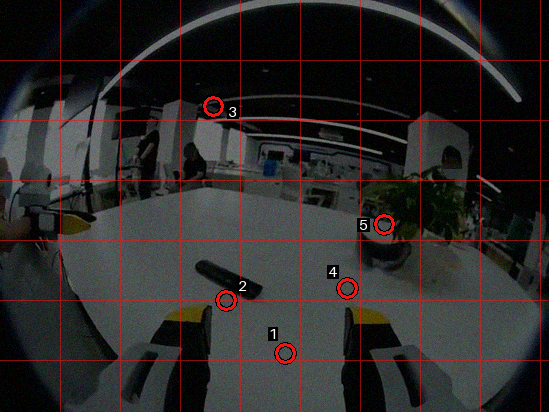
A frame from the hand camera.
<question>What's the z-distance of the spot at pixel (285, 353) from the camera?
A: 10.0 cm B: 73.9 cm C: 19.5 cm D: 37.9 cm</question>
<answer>C</answer>
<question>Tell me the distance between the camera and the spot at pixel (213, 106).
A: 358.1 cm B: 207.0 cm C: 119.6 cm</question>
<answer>A</answer>
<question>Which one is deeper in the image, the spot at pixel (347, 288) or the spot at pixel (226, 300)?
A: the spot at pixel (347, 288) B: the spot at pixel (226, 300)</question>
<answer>A</answer>
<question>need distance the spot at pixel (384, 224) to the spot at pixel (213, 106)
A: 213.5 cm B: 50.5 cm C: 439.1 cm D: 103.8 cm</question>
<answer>C</answer>
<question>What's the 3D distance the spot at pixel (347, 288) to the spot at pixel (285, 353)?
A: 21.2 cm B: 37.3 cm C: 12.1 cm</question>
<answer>A</answer>
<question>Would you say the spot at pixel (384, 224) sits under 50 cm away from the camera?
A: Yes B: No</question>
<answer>B</answer>
